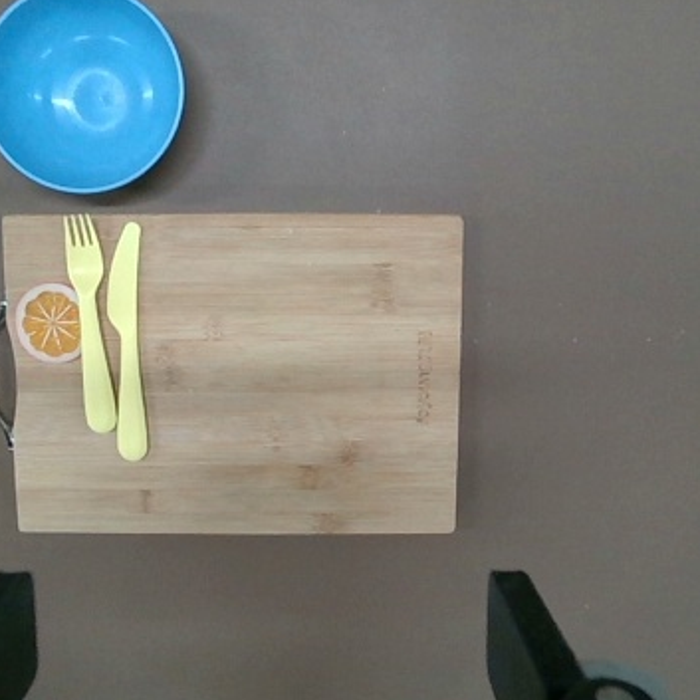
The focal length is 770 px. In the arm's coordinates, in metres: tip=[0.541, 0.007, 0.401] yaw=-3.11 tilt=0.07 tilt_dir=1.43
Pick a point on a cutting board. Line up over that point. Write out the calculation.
Cutting board: pixel (302, 334)
Going straight down, the gripper lands at: (303, 300)
Offset right in the image ≈ -0.002 m
Offset up in the image ≈ -0.024 m
Image right, in the arm's axes = (cos(yaw), sin(yaw)) = (cos(-3.11), sin(-3.11)) = (-1.000, -0.032)
Image up, in the arm's axes = (-sin(yaw), cos(yaw)) = (0.032, -1.000)
Move = offset right × image right + offset up × image up = -0.002 × (-1.000, -0.032) + (-0.024) × (0.032, -1.000) = (0.001, 0.024) m
Goal = tip + move = (0.541, 0.007) + (0.001, 0.024) = (0.542, 0.031) m
Length of the move = √(0.001² + 0.024²) = 0.024 m
Lined up before moving (within 0.02 m)? 0.024 ≥ 0.02, so no
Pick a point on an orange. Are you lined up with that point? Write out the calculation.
Orange: pixel (48, 314)
Going straight down, the gripper lands at: (303, 300)
Offset right in the image ≈ -0.184 m
Offset up in the image ≈ -0.005 m
Image right, in the arm's axes = (cos(yaw), sin(yaw)) = (cos(-3.11), sin(-3.11)) = (-1.000, -0.032)
Image up, in the arm's axes = (-sin(yaw), cos(yaw)) = (0.032, -1.000)
Move = offset right × image right + offset up × image up = -0.184 × (-1.000, -0.032) + (-0.005) × (0.032, -1.000) = (0.184, 0.011) m
Goal = tip + move = (0.541, 0.007) + (0.184, 0.011) = (0.725, 0.018) m
Length of the move = √(0.184² + 0.011²) = 0.184 m
Lined up (within 0.02 m)? 0.184 ≥ 0.02, so no
